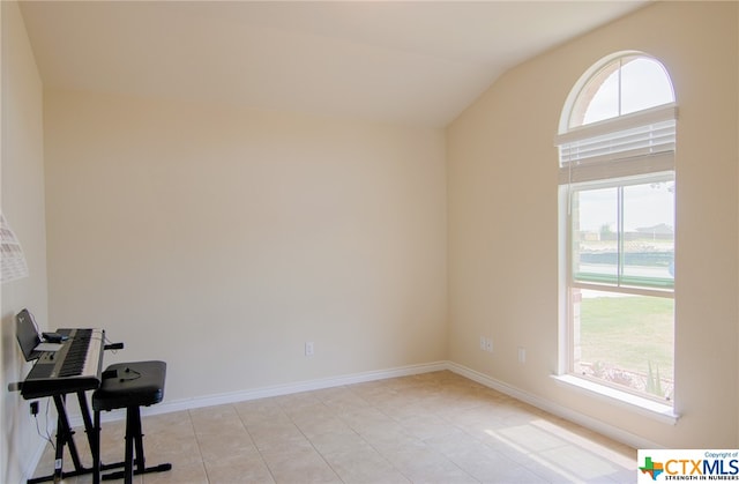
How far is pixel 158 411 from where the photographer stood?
361cm

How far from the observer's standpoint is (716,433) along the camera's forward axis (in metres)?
2.52

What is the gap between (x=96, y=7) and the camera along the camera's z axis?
2826 mm

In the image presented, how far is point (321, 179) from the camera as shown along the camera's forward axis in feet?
13.8

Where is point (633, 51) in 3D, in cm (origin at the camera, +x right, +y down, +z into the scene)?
(162, -117, 293)

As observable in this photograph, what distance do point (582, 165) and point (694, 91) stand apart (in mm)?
818

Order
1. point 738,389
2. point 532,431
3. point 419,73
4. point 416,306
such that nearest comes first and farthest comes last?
point 738,389
point 532,431
point 419,73
point 416,306

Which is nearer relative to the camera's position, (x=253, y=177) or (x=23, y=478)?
(x=23, y=478)

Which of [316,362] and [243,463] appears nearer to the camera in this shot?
[243,463]

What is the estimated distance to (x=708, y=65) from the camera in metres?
2.53

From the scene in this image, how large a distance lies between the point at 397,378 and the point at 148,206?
2.62 m

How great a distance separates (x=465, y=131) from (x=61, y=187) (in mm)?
3315

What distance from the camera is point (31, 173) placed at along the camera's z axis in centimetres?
296

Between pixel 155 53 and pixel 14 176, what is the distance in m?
1.24

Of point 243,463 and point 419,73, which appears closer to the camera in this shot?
point 243,463

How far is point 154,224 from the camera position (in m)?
3.63

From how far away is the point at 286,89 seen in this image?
3.79 metres

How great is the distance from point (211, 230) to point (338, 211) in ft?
3.62

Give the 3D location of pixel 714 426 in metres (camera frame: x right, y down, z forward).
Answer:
(1.82, 0.98, 2.52)

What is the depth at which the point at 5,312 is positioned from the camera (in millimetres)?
2246

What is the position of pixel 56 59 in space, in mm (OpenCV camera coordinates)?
(-2046, -1191, 3117)

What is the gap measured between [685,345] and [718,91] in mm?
1371

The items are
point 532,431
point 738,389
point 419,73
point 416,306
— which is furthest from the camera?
point 416,306
